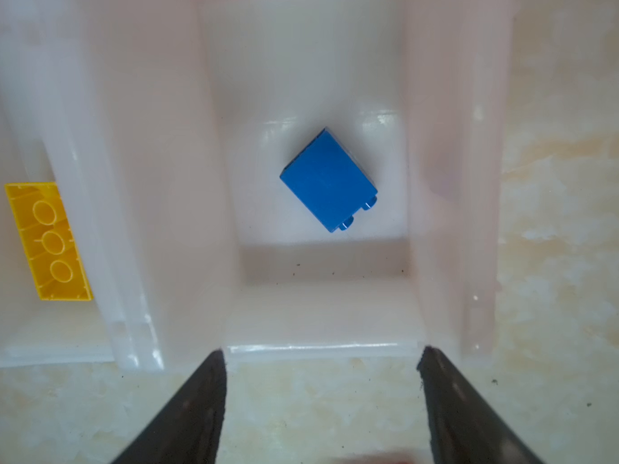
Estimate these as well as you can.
Q: Measured horizontally, which is nearer the left border of the photo: the yellow lego at (33, 198) or the blue block at (324, 177)?
A: The yellow lego
Q: To crop this photo so the yellow lego at (33, 198) is cut out but the blue block at (324, 177) stays in, which side should be trimmed: right or left?
A: Left
